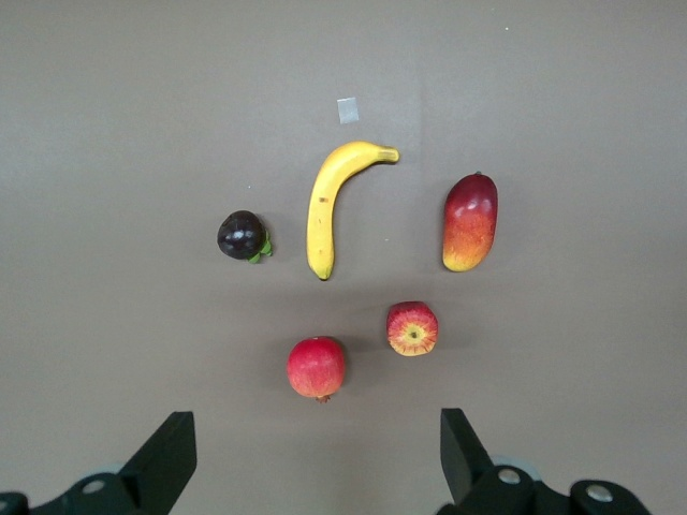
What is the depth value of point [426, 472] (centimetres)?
About 60.8 centimetres from the camera.
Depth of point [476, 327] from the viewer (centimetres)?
56.6 centimetres or so.
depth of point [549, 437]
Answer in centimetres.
Approximately 58.6 centimetres.
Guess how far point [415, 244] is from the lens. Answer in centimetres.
Its depth is about 55.2 centimetres.
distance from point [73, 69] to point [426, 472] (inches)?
Looks like 29.1 inches.
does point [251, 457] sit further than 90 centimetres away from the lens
No.
